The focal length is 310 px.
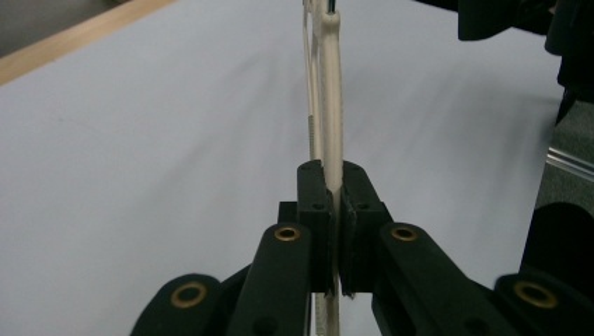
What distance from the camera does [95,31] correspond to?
422 mm

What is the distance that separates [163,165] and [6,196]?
12.1 cm

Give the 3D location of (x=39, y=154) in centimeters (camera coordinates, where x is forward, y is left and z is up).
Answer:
(26.8, 22.8, 1.2)

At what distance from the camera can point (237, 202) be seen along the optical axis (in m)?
0.241

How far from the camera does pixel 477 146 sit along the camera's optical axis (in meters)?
0.279

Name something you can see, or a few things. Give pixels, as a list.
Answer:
- hanger (331,105)

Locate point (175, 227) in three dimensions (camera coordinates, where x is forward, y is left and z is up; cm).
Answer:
(22.8, 9.1, -4.5)

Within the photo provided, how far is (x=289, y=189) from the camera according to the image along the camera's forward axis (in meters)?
0.249

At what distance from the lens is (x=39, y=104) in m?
0.306

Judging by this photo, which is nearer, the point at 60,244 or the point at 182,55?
the point at 60,244

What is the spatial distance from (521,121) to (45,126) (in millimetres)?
464

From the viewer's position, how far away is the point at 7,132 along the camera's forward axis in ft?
0.927

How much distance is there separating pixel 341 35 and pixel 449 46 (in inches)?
5.30

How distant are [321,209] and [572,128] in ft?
4.611

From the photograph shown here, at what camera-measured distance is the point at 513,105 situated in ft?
1.026

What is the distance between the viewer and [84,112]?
300 mm

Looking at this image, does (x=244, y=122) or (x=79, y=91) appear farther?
(x=79, y=91)
